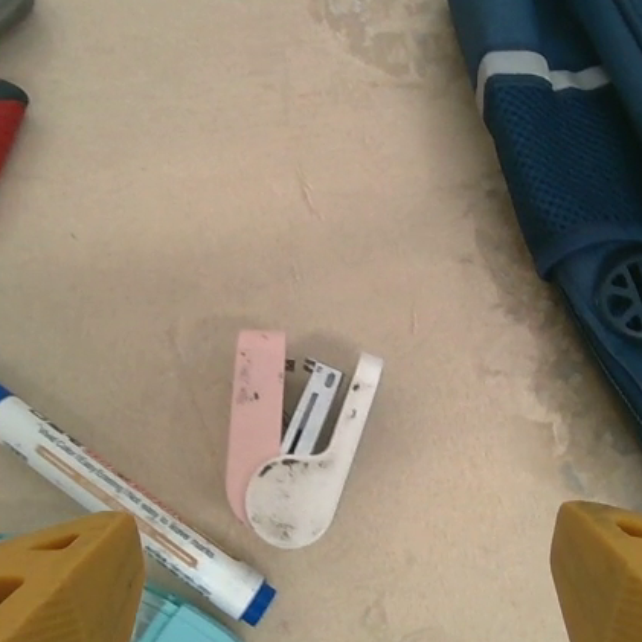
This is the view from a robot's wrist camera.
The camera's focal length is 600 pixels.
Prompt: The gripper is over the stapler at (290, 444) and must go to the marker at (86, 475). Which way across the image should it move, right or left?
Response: Left.

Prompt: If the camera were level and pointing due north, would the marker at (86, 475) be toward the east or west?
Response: West.

